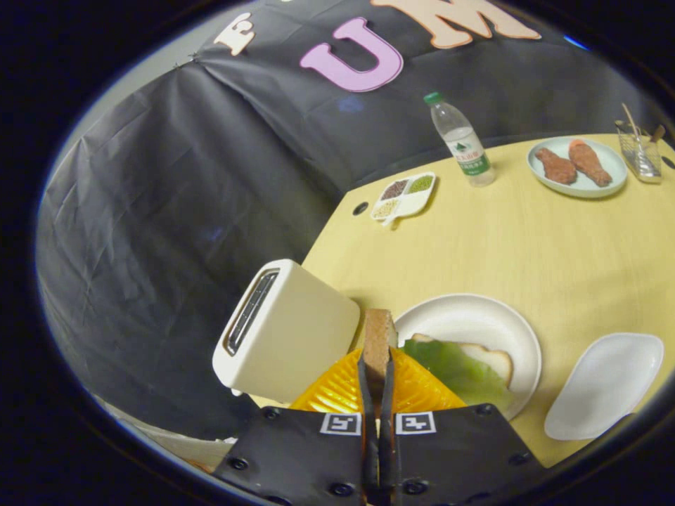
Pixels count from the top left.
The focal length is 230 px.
**Find the distance between the point at column 375, row 254 and the camera. Answer in m.**
0.447m.

**Find the distance between the point at column 266, row 365 and the camera. Answer in m.**
0.240m.

**Find the distance between the point at column 266, row 170 and the camera. Answer in m.**
0.803m.

**Find the distance between the point at column 450, row 204 and the camera. Answer in m.**
0.396m.

**Find the distance between the point at column 320, row 204 and the camera. Answer in m.**
0.904m.

**Find the distance between the point at column 460, row 107 and the camera. Answer in m.**
0.430m.

**what depth is the point at column 275, row 336 at
Answer in m.**
0.256m.

